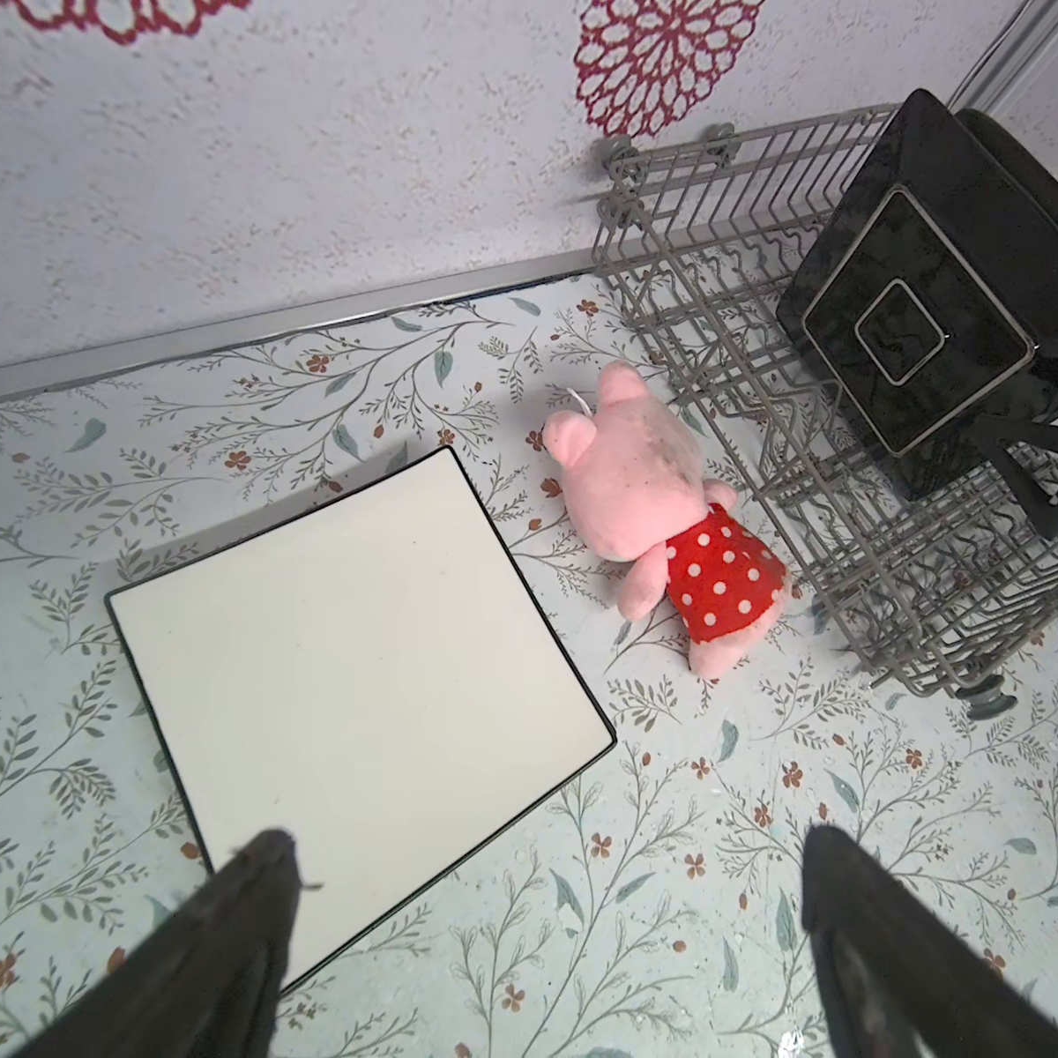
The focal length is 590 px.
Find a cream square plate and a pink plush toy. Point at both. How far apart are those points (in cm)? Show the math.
Cream square plate: at (376, 711), depth ≈ 33.7 cm
Pink plush toy: at (646, 512), depth ≈ 38.2 cm
Difference across the image ≈ 19.2 cm
Depth difference = 38.2 - 33.7 = 4.5 cm
Total distance = sqrt(difference across the image^2 + depth difference^2) = sqrt(19.2^2 + 4.5^2) = 19.7 cm
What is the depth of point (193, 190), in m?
0.384
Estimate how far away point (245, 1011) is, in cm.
7.9
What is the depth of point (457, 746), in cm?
33.9
